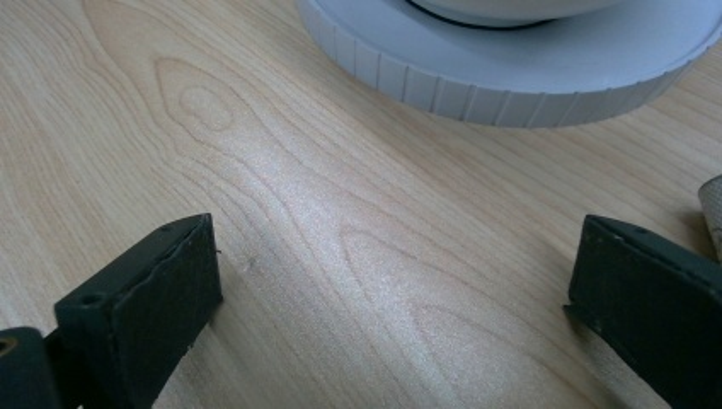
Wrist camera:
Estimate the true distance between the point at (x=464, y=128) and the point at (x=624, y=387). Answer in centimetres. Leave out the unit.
8.0

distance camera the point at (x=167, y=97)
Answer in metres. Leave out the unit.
0.127

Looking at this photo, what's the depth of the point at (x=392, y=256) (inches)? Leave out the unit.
3.9

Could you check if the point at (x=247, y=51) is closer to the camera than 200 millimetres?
Yes

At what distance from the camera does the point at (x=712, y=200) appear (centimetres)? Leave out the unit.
9.3

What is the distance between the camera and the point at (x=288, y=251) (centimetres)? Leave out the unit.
10.1

